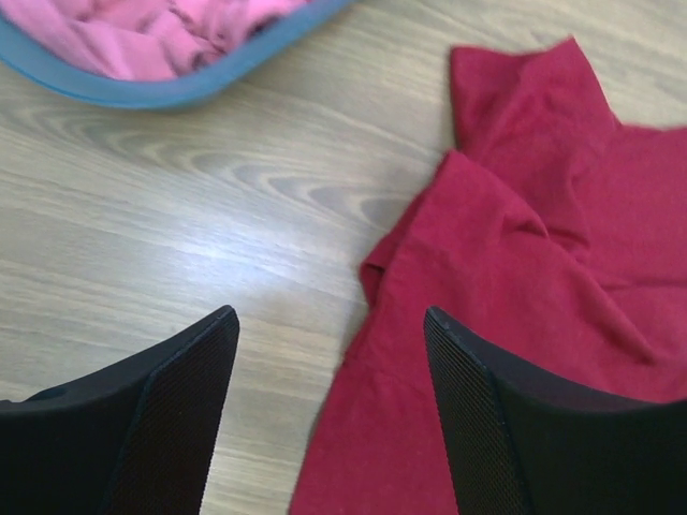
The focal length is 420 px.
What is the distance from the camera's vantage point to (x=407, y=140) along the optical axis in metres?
0.295

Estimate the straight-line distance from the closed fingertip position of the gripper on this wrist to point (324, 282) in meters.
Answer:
0.127

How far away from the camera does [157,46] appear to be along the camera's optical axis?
0.210 metres

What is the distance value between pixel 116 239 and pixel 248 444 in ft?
0.491

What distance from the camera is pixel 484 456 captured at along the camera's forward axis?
0.281 ft

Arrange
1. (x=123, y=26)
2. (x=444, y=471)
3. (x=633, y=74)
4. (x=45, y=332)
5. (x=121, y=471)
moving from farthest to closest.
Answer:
(x=633, y=74), (x=444, y=471), (x=45, y=332), (x=123, y=26), (x=121, y=471)

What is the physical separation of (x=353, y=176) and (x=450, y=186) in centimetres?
6.9

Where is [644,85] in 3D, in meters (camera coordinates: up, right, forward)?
(0.144, 0.242, 0.337)

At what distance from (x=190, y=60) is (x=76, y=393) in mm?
193

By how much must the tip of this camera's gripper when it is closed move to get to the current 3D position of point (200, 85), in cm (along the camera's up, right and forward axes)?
(10.2, -6.2, 4.7)

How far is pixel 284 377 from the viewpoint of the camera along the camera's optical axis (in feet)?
0.873

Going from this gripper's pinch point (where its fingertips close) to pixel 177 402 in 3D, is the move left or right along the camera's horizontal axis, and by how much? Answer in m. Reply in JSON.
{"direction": "left", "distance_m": 0.033}

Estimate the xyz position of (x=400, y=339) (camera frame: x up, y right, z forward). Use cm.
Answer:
(-5.0, 3.6, 27.4)

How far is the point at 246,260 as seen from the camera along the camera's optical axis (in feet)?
0.878

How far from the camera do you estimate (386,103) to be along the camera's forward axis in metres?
0.294

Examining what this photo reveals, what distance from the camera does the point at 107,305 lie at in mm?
250

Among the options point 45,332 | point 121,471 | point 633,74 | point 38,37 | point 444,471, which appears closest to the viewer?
point 121,471

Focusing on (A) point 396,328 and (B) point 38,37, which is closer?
(B) point 38,37

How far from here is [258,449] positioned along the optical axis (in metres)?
0.260

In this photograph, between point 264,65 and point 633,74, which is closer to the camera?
point 264,65

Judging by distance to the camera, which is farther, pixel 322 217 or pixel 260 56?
pixel 322 217

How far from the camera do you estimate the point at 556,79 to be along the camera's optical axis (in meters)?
0.272

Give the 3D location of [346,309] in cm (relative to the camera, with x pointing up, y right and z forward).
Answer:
(-3.1, 0.0, 27.7)

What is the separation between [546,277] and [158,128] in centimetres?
26.7

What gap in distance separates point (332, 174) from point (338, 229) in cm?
3.7

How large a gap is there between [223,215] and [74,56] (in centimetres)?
11.1

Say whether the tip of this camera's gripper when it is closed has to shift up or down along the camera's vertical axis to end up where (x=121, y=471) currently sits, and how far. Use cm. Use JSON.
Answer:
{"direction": "down", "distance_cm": 1.8}
